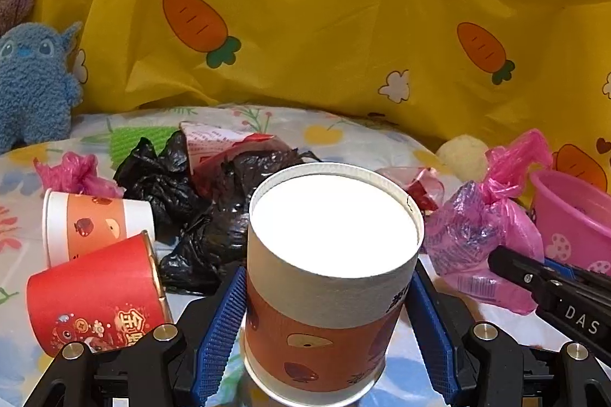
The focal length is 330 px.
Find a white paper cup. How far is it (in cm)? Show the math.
Pixel: (334, 234)
Edge pixels: (247, 282), (405, 291)
Span in pixels = √((405 − 247)² + (291 − 282)²) = 158 px
Actual span ≈ 4.8 cm
Depth = focal length × actual span ÷ span in pixels = 330 × 4.8 ÷ 158 = 10.0 cm
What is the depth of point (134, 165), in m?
0.250
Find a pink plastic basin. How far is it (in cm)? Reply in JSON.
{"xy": [588, 229], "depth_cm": 29.1}
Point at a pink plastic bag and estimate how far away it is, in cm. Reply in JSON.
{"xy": [479, 219], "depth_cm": 17.8}
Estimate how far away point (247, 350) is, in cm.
11.9
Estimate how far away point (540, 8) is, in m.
0.534
